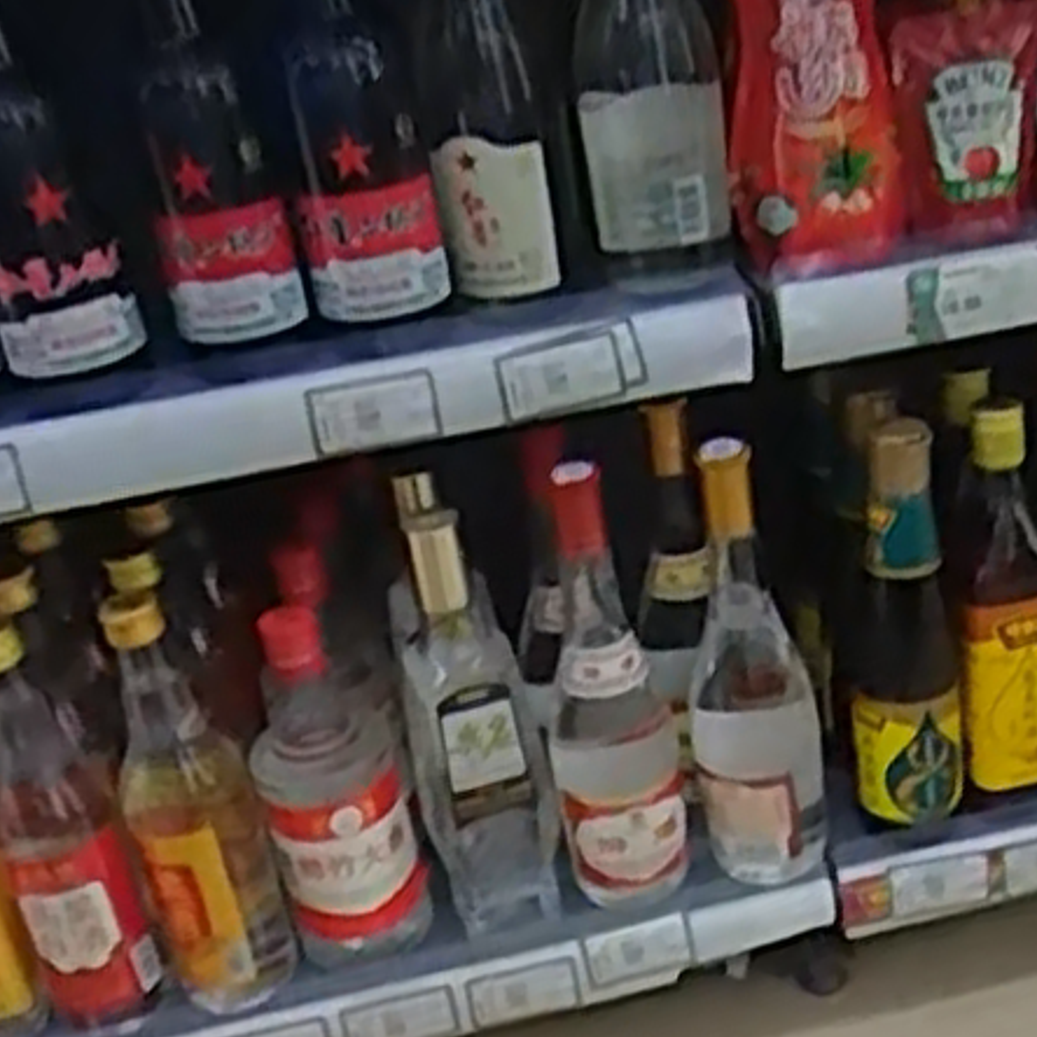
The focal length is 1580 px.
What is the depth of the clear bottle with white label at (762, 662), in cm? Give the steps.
Edges: (719, 437), (774, 887)
Real size ≈ 25.3 cm
Size in pixels = √((774 − 719)² + (887 − 437)²) = 453 px
Distance = focal length × real size ÷ size in pixels = 1580 × 25.3 ÷ 453 = 88.2 cm
